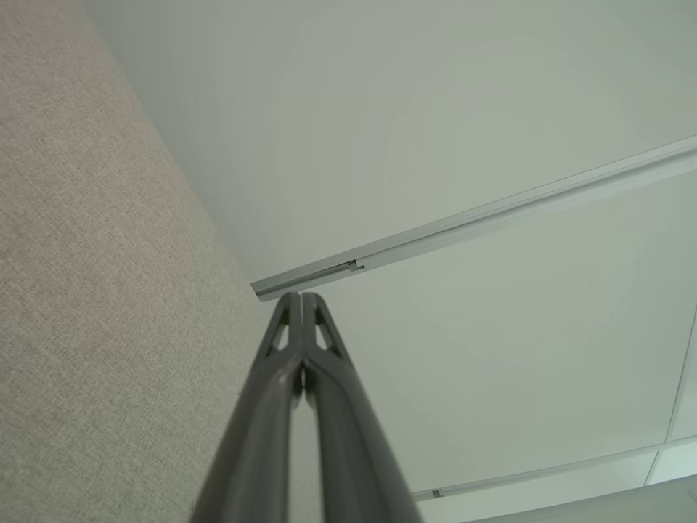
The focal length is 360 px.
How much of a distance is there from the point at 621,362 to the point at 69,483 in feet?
4.152

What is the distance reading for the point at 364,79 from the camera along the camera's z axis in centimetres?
66.0

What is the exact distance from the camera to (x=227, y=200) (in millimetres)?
725

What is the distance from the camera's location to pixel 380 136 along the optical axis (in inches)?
28.08

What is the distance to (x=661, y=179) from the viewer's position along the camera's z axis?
77.2cm

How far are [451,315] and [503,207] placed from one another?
0.292 metres

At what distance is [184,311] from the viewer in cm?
27.6

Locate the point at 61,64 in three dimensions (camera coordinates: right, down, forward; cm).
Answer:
(-21.4, -14.9, 24.3)

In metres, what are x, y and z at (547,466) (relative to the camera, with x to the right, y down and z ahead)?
(0.698, 0.724, 1.269)

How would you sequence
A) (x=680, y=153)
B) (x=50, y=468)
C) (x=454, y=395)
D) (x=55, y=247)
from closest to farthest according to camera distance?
(x=50, y=468)
(x=55, y=247)
(x=680, y=153)
(x=454, y=395)

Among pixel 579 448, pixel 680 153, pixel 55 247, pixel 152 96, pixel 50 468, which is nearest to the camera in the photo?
pixel 50 468

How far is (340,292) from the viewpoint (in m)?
0.872

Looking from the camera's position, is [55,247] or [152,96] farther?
[152,96]

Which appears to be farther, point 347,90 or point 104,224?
point 347,90

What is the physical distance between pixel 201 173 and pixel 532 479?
4.826ft

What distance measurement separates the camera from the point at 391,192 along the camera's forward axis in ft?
2.529

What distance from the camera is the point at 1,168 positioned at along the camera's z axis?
0.166m

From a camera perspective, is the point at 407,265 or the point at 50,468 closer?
the point at 50,468

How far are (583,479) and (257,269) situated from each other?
1.401 m

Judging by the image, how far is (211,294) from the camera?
331 millimetres

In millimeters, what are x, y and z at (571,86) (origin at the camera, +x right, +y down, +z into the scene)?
(405, -320, 694)

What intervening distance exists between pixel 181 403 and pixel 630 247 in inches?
38.65

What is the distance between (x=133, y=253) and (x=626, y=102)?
2.866 feet
